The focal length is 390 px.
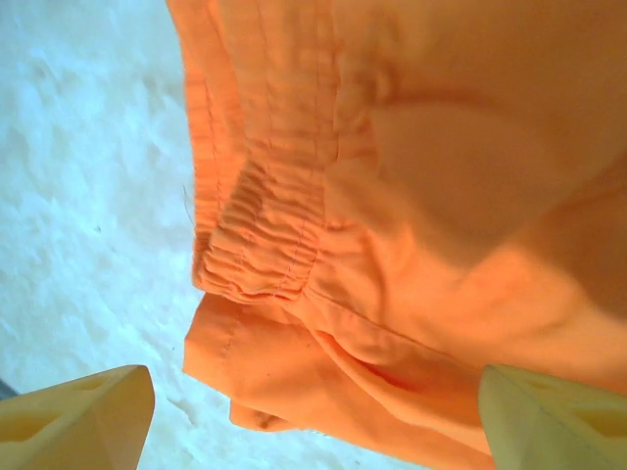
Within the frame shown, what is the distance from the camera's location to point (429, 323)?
0.478 feet

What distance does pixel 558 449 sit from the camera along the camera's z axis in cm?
6.6

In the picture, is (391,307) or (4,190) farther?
(4,190)

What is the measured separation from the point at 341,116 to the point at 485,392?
9.5 cm

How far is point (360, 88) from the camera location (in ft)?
0.427

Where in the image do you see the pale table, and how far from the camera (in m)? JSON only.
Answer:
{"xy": [78, 196], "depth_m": 0.254}

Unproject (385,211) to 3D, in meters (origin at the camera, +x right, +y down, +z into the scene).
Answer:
(0.025, -0.010, 0.135)

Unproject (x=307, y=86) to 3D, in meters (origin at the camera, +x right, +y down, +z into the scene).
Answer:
(-0.002, -0.052, 0.131)

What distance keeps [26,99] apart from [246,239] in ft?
0.731

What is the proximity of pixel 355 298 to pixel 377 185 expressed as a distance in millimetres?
44

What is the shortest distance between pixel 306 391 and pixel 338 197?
3.55 inches

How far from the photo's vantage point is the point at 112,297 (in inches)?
10.10

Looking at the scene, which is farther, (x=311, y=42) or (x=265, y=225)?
(x=265, y=225)

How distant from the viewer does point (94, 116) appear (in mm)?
237

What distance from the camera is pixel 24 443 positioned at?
0.193 feet

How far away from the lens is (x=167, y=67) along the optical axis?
210mm

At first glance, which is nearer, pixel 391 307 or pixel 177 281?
pixel 391 307

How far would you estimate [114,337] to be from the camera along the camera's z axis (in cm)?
26.2
